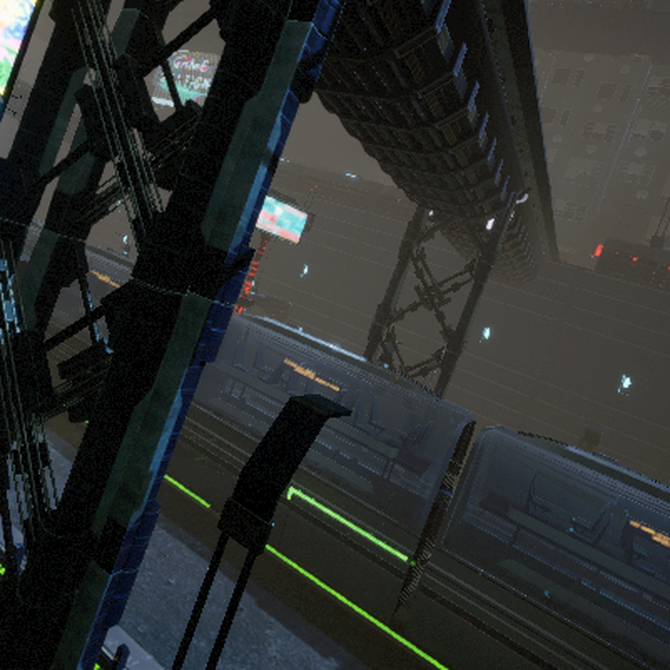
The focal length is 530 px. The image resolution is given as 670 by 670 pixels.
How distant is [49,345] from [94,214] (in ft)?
7.02

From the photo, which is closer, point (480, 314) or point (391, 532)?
point (391, 532)

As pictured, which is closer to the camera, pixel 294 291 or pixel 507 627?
pixel 507 627

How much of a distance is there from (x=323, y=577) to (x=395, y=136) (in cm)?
1067

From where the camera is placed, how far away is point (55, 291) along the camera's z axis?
6.63 meters

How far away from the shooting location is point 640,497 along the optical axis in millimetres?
26919

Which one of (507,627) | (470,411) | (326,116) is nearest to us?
(507,627)

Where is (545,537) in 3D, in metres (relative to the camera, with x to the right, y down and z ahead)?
(4.40, 4.20, 12.46)

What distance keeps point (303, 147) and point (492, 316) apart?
2612 cm

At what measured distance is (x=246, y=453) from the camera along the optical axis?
48.3 ft

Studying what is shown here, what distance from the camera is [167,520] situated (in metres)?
15.3

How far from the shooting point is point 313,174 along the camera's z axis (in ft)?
116

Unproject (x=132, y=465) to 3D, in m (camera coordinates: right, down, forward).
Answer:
(-2.11, 1.33, 5.54)

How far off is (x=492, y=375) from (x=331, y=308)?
9.99 meters

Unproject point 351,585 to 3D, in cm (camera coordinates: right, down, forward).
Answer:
(31, 586, 1357)

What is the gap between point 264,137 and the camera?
5.20m

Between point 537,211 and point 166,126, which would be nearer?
point 166,126

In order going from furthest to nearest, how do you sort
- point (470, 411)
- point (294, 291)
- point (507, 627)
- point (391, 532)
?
1. point (294, 291)
2. point (470, 411)
3. point (391, 532)
4. point (507, 627)

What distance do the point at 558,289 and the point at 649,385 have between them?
5.84 metres

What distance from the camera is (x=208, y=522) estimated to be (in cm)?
1618

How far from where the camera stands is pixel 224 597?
13.2 metres

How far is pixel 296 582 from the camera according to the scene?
49.6 feet

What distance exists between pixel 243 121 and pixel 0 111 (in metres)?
2.91
